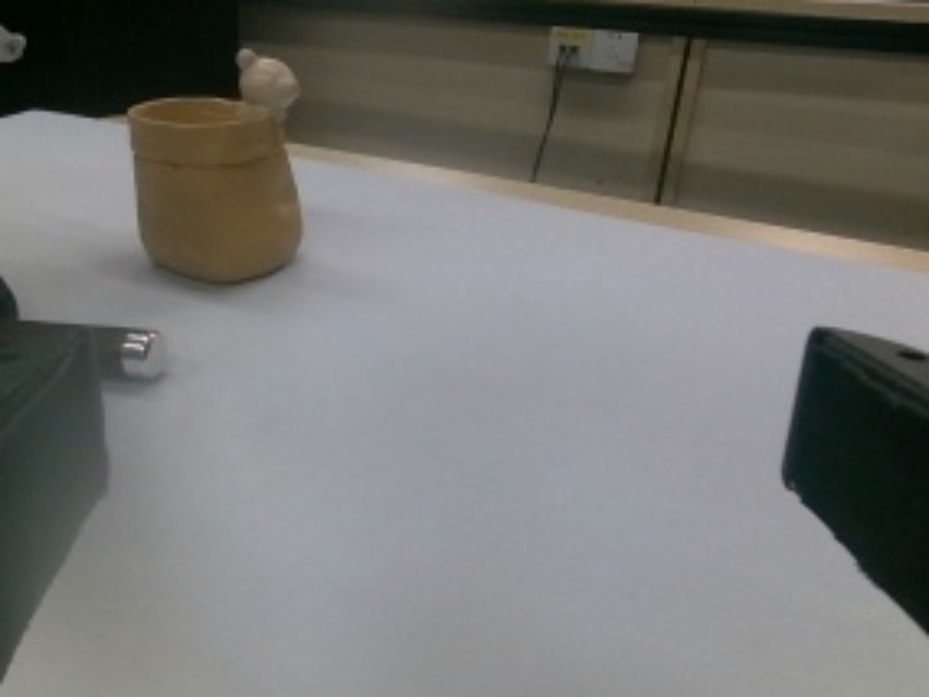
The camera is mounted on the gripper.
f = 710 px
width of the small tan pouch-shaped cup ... 7.4 cm.
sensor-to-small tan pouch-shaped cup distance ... 32.6 cm.
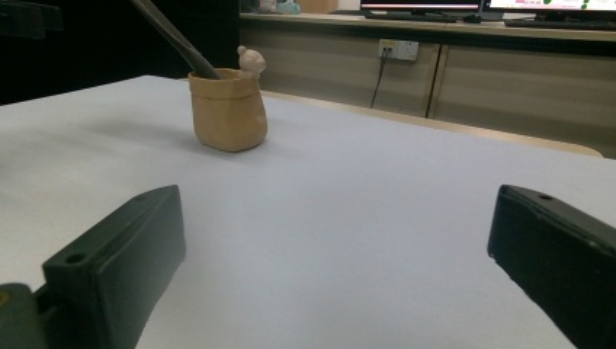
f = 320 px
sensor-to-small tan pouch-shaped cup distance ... 33.0 cm.
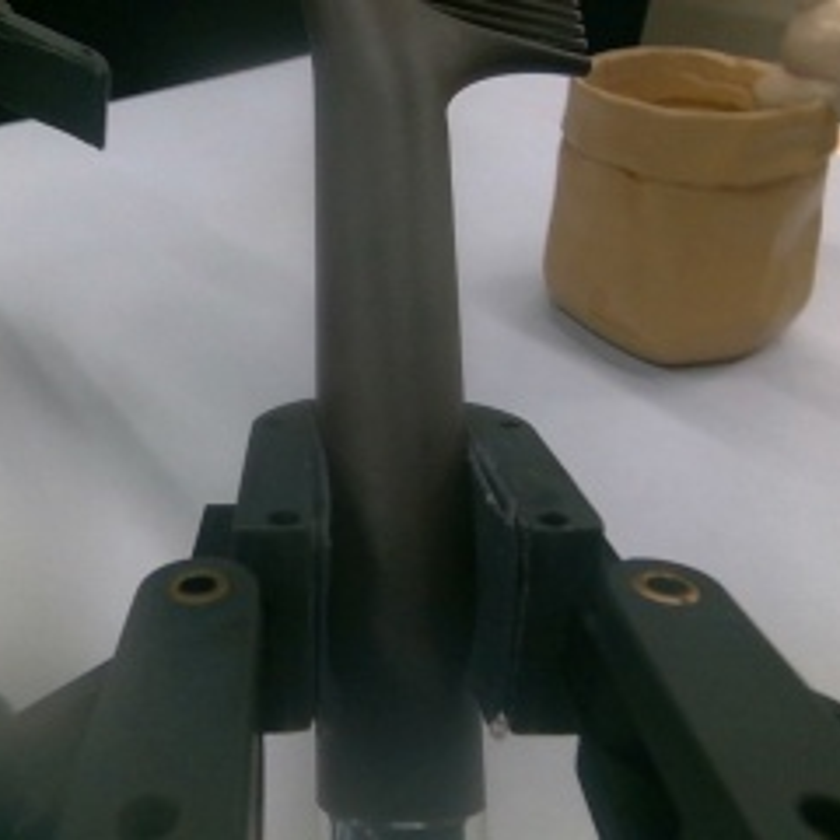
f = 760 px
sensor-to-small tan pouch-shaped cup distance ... 21.9 cm.
